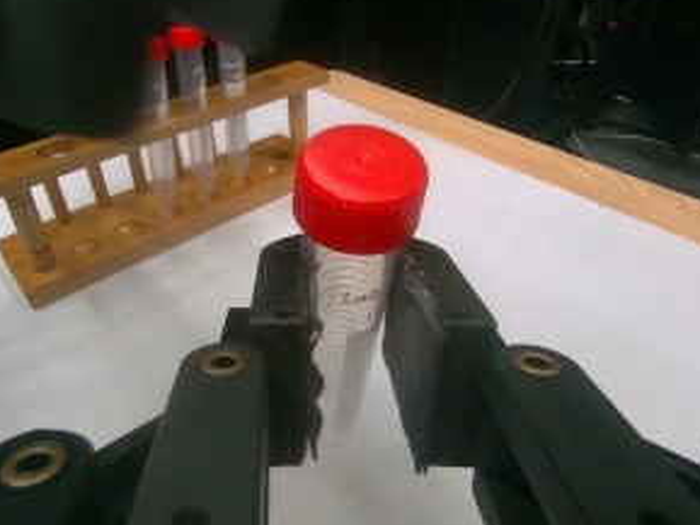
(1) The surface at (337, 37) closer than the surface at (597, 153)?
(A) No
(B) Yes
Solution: B
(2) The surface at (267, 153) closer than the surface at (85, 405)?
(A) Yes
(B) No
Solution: B
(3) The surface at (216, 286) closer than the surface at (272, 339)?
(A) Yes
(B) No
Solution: B
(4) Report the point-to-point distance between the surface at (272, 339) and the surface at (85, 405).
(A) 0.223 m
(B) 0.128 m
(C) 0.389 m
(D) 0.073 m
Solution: A
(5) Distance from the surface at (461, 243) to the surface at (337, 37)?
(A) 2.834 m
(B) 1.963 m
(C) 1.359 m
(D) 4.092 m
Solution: C
